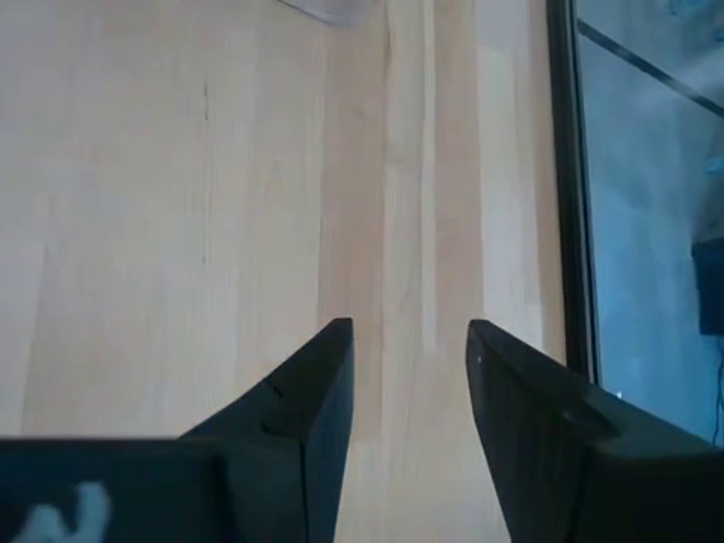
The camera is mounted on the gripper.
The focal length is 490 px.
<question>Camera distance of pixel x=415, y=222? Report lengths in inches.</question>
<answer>~13.6 in.</answer>
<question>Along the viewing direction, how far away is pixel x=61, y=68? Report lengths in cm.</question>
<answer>~23.5 cm.</answer>
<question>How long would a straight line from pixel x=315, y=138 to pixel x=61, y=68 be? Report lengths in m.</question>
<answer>~0.138 m.</answer>
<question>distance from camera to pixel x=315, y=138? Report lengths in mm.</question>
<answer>~310 mm.</answer>
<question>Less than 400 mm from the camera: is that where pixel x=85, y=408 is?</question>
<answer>Yes.</answer>
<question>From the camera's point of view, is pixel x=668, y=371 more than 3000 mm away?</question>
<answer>No.</answer>
